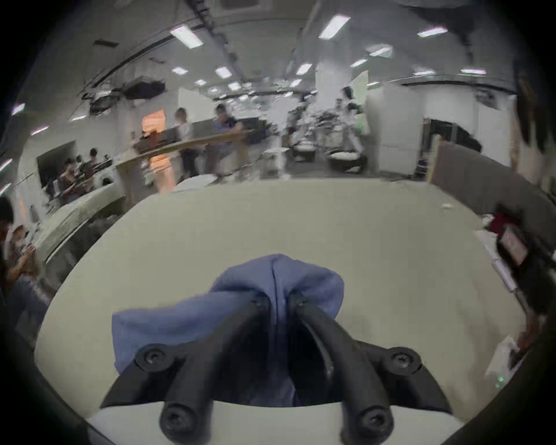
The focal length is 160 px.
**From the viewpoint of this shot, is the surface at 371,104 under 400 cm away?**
yes

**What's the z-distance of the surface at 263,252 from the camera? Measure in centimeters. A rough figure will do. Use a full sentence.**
Measured from the camera, the surface at 263,252 is 40 cm away.

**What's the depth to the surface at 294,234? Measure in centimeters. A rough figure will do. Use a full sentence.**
In this image, the depth of the surface at 294,234 is roughly 45 cm.

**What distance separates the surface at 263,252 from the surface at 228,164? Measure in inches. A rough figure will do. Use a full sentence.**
A straight line from the surface at 263,252 to the surface at 228,164 would be 93 in long.

